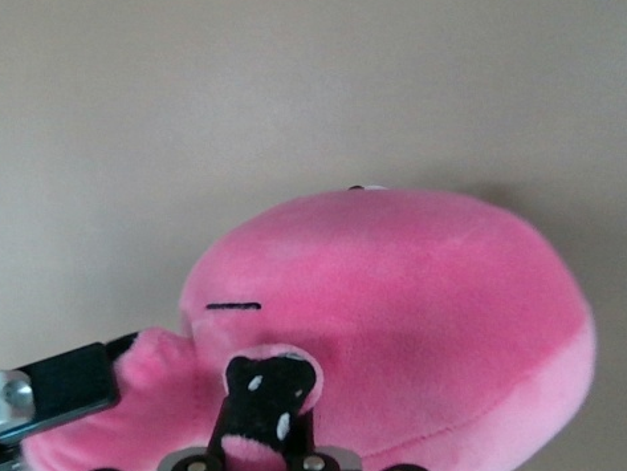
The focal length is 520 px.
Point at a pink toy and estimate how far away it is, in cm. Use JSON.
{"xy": [440, 321], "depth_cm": 18.9}
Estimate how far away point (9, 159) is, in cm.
88.4
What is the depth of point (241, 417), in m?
0.13
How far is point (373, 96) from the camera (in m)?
0.51
